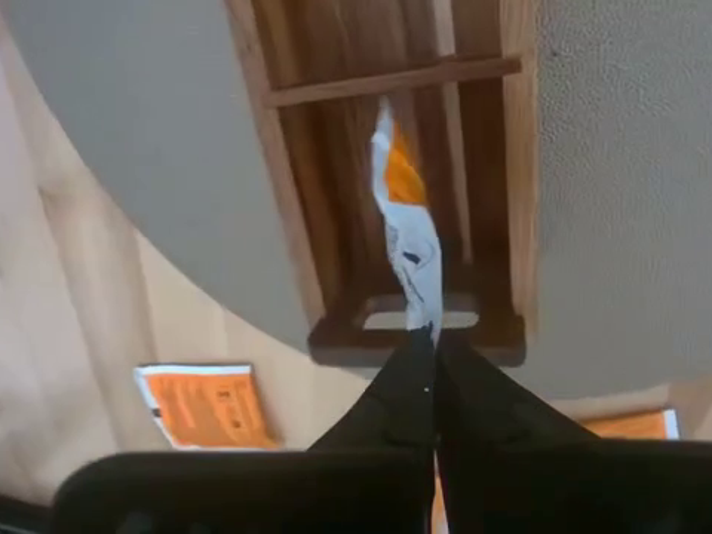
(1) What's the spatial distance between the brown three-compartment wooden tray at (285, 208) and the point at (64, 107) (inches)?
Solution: about 5.1 inches
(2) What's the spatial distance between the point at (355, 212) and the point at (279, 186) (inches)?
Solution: about 1.7 inches
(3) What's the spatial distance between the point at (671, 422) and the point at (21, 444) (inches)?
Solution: about 16.4 inches
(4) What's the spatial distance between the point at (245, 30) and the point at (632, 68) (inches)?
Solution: about 4.8 inches
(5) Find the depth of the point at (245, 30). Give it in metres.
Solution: about 0.130 metres
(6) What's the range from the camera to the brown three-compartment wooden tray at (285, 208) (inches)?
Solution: about 6.0 inches
